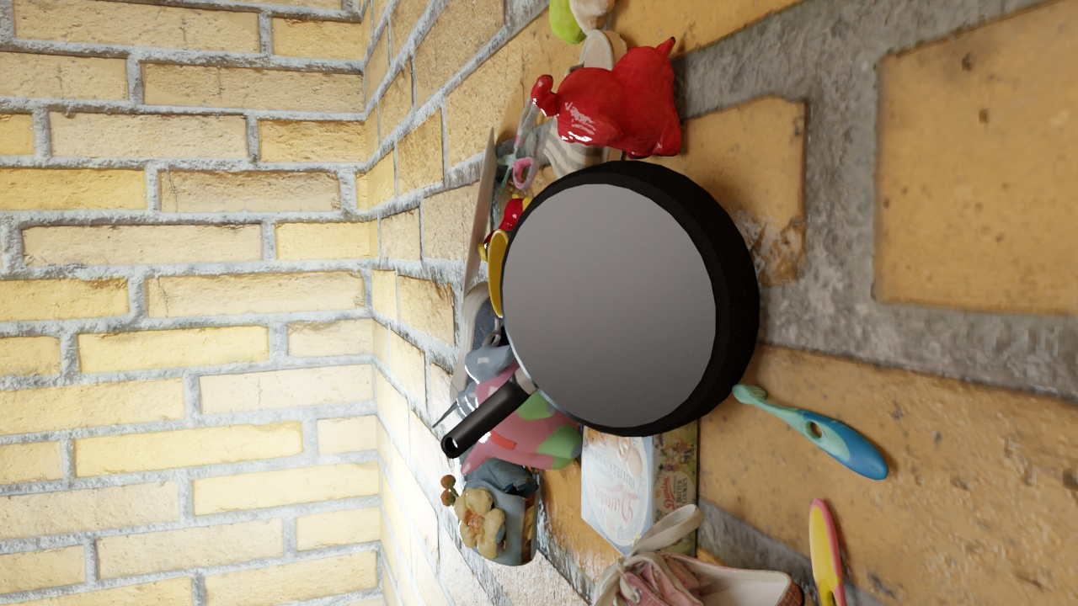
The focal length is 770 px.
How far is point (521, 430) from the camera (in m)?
0.74
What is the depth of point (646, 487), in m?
0.64
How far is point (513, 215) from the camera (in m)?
0.91
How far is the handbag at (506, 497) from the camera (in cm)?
101.1
